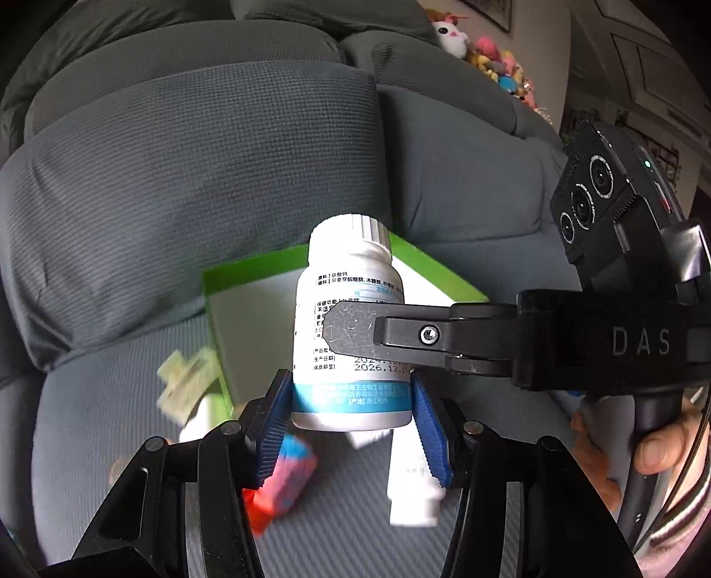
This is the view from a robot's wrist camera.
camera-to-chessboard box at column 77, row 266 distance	No chessboard box visible.
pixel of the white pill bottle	column 351, row 285
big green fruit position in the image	Not visible.
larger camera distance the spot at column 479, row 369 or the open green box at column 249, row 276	The open green box at column 249, row 276.
